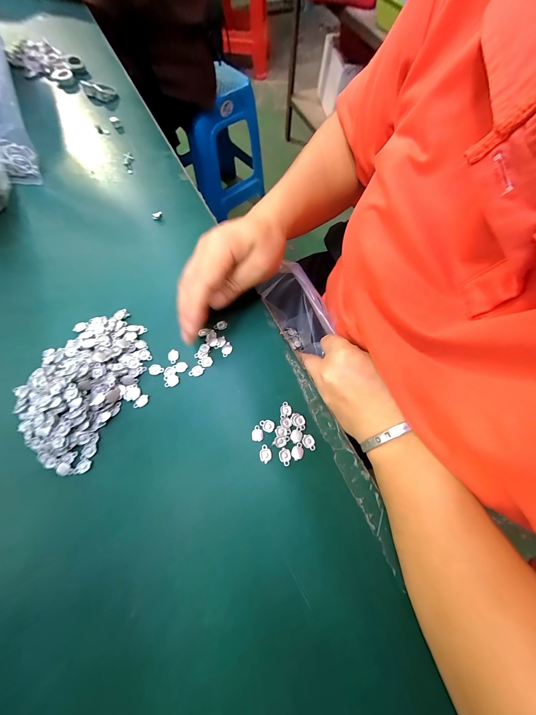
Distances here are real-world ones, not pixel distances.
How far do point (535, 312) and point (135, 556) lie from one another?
1.003 ft

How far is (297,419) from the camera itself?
21.2 cm

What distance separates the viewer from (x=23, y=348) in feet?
0.844

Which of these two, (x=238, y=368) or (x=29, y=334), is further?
(x=29, y=334)

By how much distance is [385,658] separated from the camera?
217 millimetres

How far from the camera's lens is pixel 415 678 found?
207 millimetres

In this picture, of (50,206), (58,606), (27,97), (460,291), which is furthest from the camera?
(27,97)

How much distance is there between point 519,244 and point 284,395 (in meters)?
0.175

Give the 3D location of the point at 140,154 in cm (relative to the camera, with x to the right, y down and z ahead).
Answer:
(-18.0, -28.7, 33.7)

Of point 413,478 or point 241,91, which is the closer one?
point 413,478

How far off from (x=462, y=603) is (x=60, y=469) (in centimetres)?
29.7

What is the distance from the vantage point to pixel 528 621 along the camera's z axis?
12.2 cm

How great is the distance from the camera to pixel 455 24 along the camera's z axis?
5.08 inches

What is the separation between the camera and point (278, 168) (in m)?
1.491

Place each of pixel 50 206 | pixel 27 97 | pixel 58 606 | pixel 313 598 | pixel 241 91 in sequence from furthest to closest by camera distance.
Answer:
pixel 241 91 → pixel 27 97 → pixel 50 206 → pixel 313 598 → pixel 58 606

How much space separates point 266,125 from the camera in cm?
140.0

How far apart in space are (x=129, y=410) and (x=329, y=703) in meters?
0.296

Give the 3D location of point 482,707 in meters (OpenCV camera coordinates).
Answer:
(0.117, 0.190, 0.129)

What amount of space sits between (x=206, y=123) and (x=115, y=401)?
1094 mm

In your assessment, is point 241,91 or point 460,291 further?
point 241,91

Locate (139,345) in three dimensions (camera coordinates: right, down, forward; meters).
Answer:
(-0.127, -0.012, 0.235)

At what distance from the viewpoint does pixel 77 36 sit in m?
0.439
